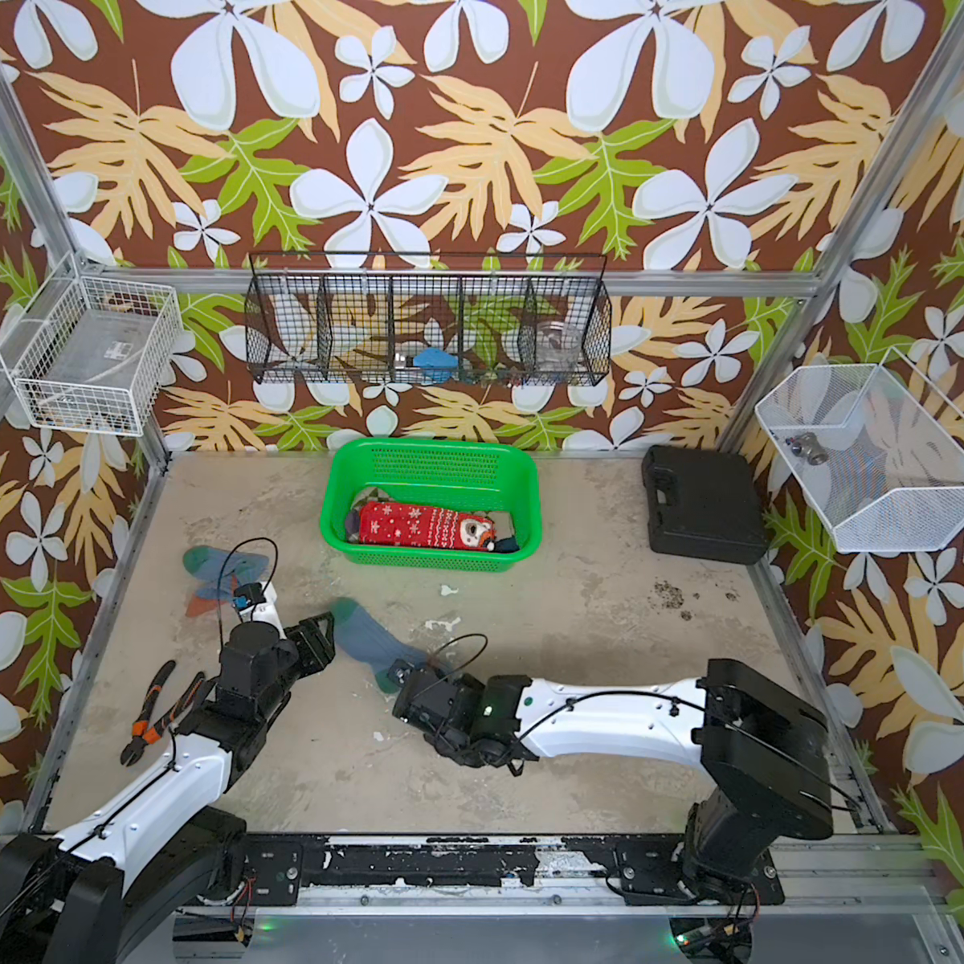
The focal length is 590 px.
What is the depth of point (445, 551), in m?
1.023
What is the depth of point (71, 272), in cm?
91.0
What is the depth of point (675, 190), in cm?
85.5
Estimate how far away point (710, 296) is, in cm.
98.8
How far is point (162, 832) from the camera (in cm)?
51.4
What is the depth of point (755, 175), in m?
0.839
